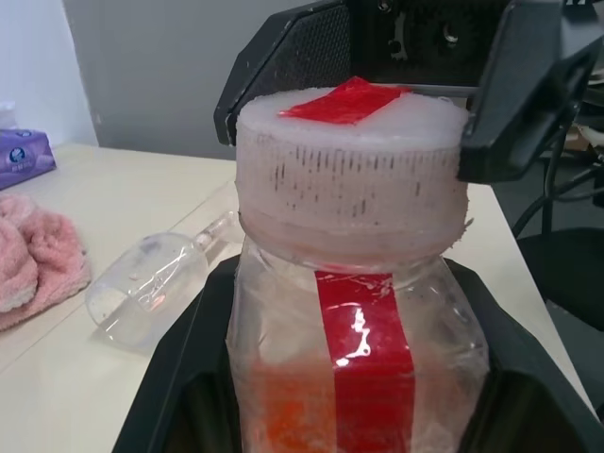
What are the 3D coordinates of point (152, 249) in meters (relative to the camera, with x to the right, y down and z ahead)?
(-0.126, 0.019, 0.318)

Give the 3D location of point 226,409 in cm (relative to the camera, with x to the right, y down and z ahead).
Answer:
(-1.2, 3.0, 6.2)

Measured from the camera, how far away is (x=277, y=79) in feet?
0.287

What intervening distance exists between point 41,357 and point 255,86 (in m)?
0.294

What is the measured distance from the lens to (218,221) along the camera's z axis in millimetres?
444

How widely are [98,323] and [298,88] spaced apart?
268 mm

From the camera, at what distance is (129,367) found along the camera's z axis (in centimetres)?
26.5

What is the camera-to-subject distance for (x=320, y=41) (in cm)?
10.1

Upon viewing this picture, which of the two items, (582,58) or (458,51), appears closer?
(582,58)

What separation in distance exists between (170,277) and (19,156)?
17.01 inches

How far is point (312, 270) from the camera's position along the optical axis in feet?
0.203

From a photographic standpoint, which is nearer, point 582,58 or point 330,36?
point 582,58

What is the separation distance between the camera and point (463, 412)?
0.062 m

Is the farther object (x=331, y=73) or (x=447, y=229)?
(x=331, y=73)

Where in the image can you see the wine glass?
(156, 283)

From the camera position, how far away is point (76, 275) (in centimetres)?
33.8

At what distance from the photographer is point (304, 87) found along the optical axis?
98 mm

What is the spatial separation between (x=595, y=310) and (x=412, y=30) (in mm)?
932

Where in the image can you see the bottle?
[354, 311]
